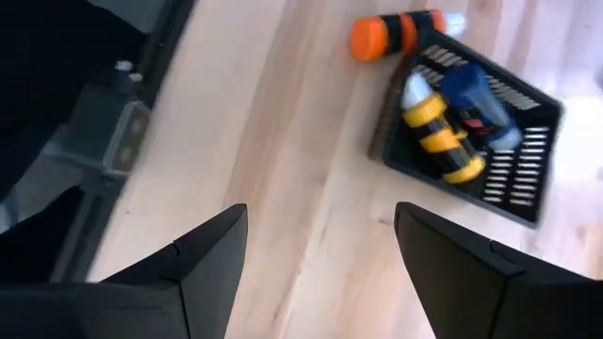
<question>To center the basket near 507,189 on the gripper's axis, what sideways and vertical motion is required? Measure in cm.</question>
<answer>Right: 17.7 centimeters, down: 5.9 centimeters</answer>
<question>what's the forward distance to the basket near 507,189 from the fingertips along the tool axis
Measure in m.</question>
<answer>Roughly 0.156 meters</answer>
